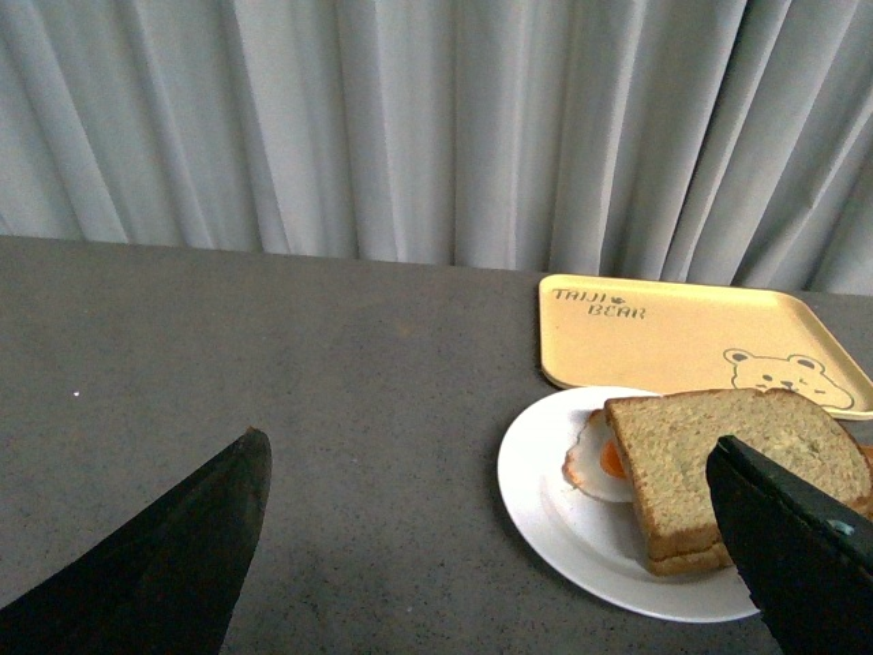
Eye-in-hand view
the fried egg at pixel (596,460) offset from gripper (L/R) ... 10.9 cm to the right.
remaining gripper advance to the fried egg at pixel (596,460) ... 22.2 cm.
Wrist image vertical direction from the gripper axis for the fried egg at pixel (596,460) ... Down.
